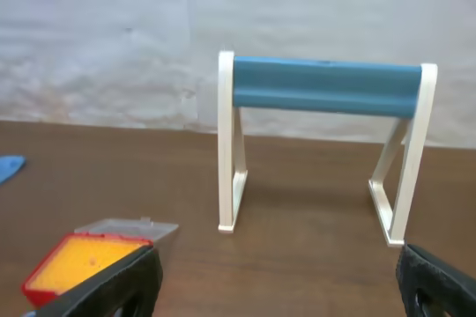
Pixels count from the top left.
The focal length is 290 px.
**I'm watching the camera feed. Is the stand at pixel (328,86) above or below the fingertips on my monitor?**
Above.

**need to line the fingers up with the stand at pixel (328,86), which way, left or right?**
Right.

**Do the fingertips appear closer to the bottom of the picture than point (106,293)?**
No.

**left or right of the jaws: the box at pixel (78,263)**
Left.

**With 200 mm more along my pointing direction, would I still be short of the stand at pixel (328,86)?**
Yes.

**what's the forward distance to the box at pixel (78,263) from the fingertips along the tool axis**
Around 18.0 cm.

